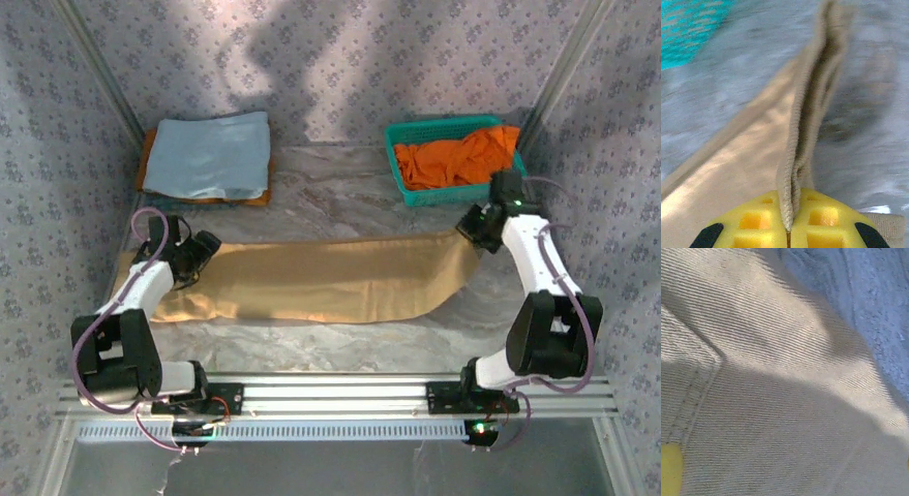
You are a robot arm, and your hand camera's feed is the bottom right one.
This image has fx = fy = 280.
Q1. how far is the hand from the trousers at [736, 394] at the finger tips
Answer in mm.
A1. It's 59 mm.

